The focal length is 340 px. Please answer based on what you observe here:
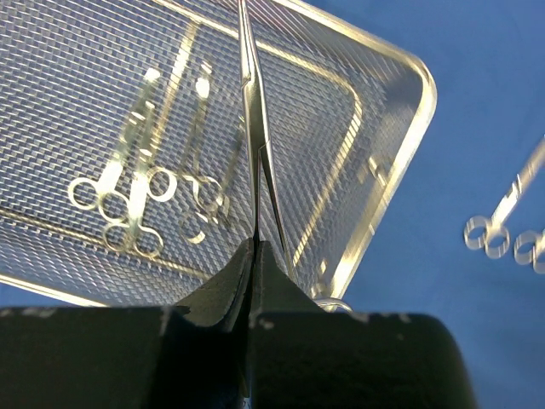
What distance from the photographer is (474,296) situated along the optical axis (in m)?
0.353

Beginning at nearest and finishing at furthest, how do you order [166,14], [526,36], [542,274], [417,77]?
[417,77], [166,14], [526,36], [542,274]

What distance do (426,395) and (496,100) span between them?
1.138 feet

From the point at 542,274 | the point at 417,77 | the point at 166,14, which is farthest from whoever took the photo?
the point at 542,274

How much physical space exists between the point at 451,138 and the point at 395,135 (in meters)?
0.093

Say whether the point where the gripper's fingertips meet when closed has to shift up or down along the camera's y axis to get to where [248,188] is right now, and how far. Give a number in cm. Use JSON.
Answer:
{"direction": "up", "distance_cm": 3.4}

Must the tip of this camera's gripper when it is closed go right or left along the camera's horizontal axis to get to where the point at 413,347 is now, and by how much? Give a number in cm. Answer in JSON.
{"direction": "right", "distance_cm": 1.8}

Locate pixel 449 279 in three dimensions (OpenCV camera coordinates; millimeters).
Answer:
(185, 73, 345)

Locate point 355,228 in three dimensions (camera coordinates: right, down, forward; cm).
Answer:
(6.3, 1.5, 24.8)

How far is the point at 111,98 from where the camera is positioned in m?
0.268

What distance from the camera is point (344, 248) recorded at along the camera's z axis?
25.3cm

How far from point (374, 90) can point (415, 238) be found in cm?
14.8

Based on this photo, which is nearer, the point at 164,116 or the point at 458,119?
the point at 164,116

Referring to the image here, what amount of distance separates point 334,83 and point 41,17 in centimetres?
23.1

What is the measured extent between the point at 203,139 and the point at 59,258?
0.170m

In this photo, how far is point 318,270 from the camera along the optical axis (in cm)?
29.7

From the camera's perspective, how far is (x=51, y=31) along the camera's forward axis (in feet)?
0.828

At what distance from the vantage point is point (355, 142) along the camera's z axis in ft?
0.965

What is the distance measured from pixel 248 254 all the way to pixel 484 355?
0.390m

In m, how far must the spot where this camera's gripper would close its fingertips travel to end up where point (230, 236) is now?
0.163

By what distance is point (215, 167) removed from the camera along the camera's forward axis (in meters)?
0.290

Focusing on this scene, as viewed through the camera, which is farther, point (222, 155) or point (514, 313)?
point (514, 313)

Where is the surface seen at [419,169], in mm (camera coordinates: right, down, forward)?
(138, -36, 309)

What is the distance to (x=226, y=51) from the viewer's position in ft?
0.870

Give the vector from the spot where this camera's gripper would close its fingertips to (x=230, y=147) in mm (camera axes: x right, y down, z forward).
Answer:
(-29, -69, 137)

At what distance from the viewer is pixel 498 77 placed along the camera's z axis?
0.952 feet
